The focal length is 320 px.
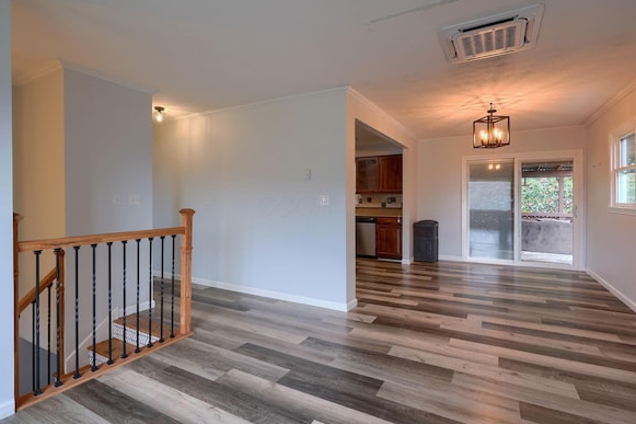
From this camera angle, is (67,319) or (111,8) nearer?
(111,8)

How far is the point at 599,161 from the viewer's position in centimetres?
460

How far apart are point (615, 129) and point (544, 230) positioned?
2.47m

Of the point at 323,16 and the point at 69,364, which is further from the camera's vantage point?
the point at 69,364

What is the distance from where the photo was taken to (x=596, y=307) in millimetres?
3648

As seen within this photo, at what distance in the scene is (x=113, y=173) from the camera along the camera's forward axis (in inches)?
136

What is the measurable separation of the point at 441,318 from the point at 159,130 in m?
4.91

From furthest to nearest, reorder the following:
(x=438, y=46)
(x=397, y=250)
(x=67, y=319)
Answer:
(x=397, y=250), (x=67, y=319), (x=438, y=46)

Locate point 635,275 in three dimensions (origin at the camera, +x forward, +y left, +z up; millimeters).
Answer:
(3494, -3563, -708)

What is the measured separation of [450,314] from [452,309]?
0.63ft

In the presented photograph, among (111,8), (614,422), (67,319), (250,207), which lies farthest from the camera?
(250,207)

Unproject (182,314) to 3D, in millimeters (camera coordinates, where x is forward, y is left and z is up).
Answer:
(3015, 1256, -951)

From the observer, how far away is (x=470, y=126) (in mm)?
5373

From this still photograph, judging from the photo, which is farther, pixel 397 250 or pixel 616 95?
pixel 397 250

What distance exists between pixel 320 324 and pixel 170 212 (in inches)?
124

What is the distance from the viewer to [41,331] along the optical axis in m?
3.38

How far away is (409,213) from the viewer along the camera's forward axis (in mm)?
6194

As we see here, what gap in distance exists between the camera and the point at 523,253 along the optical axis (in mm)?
6031

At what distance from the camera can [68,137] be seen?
3.08m

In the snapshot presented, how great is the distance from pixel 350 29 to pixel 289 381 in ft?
8.43

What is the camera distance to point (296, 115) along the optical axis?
12.7 feet

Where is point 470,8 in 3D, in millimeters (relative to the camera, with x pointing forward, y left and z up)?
(2046, -1006, 1345)

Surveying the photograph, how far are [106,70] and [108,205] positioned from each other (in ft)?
4.44
